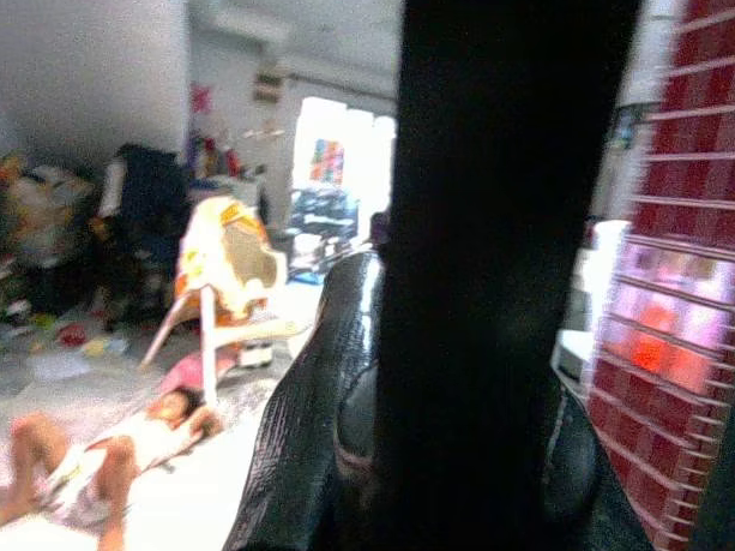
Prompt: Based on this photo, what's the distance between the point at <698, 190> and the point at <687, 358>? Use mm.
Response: 188 millimeters

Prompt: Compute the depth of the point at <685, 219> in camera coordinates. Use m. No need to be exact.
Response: 0.56 meters

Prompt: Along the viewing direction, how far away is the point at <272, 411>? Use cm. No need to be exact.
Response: 7 centimeters

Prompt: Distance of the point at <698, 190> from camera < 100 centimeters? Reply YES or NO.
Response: YES

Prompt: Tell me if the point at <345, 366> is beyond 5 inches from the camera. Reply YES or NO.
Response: NO

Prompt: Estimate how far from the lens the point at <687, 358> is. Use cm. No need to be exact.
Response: 52 centimeters

